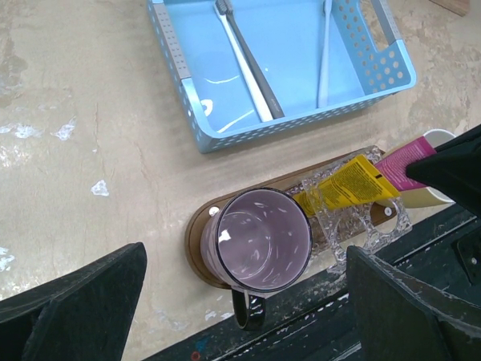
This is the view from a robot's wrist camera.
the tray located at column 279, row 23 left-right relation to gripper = right
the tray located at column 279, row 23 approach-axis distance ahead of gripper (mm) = 416
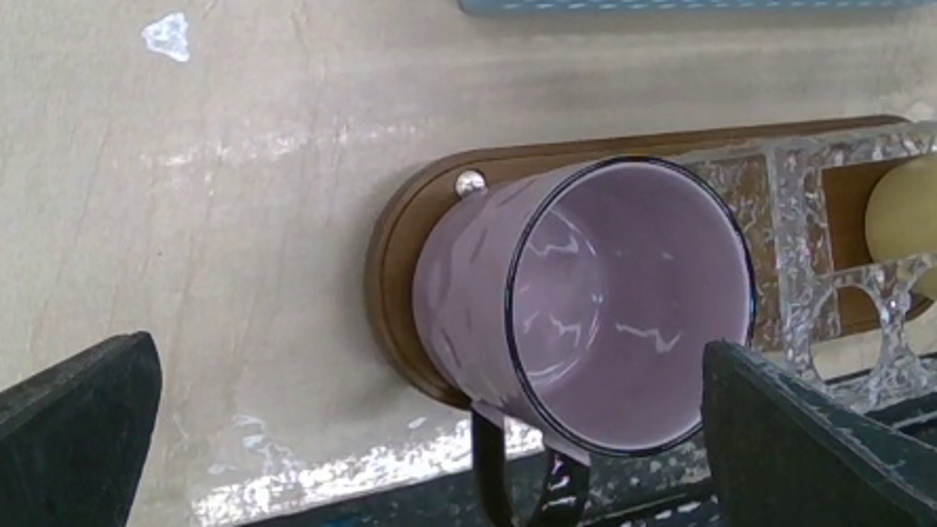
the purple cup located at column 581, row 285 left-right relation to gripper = right
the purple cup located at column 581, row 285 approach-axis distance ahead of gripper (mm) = 129
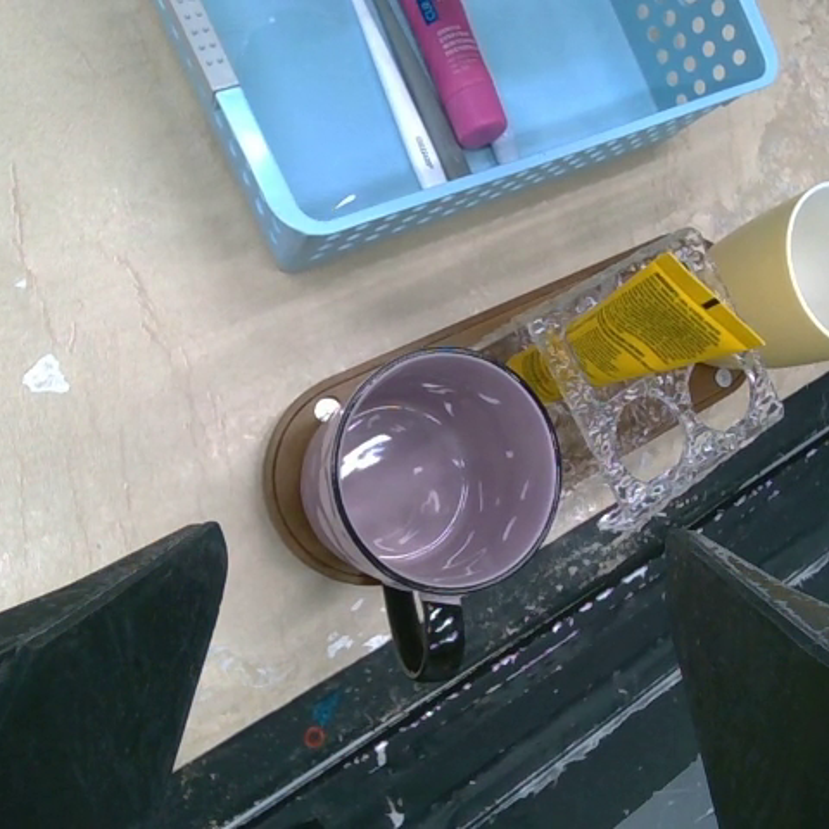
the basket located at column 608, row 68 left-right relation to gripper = right
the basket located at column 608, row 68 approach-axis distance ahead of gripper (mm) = 388
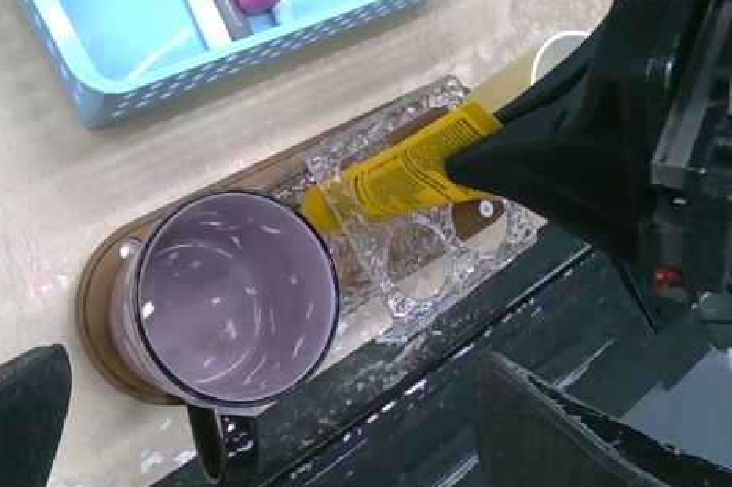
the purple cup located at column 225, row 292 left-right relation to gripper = left
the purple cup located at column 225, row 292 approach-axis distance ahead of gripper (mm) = 140
